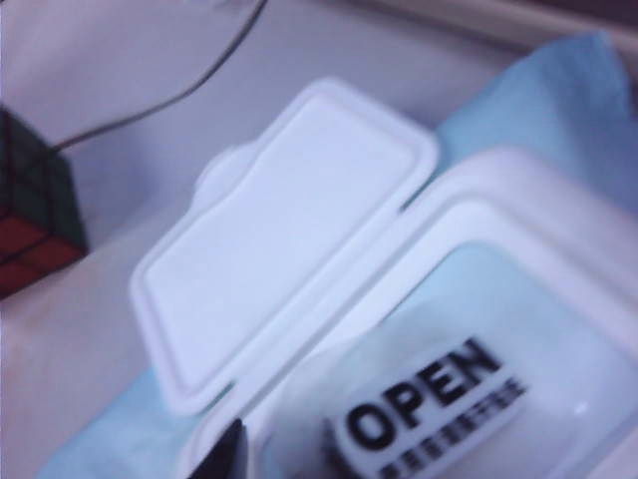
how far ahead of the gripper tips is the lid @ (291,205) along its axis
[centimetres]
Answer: 5.8 cm.
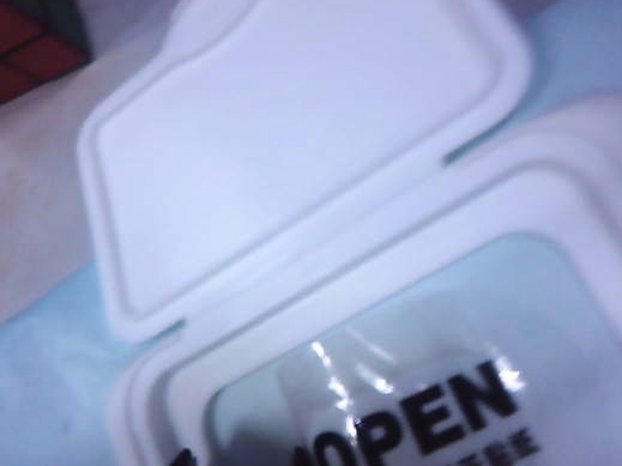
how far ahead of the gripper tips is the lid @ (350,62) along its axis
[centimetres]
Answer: 5.4 cm.
